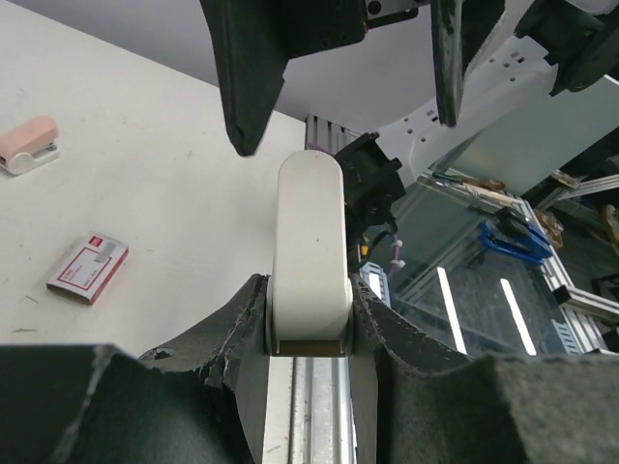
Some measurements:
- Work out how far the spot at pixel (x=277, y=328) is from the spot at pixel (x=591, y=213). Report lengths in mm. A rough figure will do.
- approx. 3411 mm
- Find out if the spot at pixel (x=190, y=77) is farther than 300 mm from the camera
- yep
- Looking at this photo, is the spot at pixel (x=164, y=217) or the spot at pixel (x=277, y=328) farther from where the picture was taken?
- the spot at pixel (x=164, y=217)
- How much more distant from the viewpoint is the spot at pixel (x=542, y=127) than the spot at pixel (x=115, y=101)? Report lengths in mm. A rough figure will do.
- approx. 220 mm
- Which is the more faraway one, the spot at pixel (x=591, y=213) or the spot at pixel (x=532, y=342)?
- the spot at pixel (x=591, y=213)
